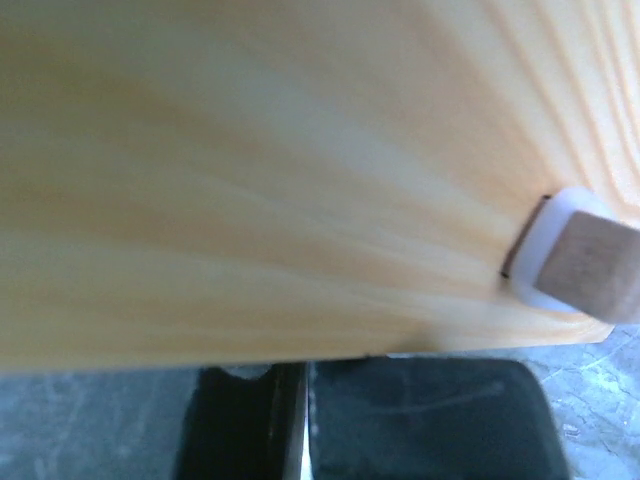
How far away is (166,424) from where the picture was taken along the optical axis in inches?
1.22

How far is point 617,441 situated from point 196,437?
0.119m

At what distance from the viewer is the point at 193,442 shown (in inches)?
1.31

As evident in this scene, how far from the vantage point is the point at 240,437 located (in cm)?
4.6

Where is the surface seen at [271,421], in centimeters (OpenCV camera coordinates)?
(-0.8, 2.4, 5.2)

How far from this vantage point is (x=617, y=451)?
0.104 metres

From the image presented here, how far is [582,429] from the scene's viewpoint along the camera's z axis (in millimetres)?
110

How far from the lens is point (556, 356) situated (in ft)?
0.384

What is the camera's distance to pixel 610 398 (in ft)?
0.349

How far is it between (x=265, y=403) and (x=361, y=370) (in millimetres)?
20

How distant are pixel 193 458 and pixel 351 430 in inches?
0.56

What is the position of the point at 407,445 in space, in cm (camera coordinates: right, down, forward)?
(0.6, 1.6, 2.9)

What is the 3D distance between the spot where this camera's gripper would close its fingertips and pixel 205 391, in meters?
0.113

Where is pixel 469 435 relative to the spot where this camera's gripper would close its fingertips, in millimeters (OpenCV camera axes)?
(16, -3, -120)

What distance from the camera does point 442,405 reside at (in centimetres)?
3.1

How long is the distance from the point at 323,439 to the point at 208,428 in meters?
0.013

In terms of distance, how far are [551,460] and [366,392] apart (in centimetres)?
1.4

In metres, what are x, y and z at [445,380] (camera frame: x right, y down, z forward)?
(0.010, 0.012, 0.032)

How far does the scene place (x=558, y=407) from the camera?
114mm
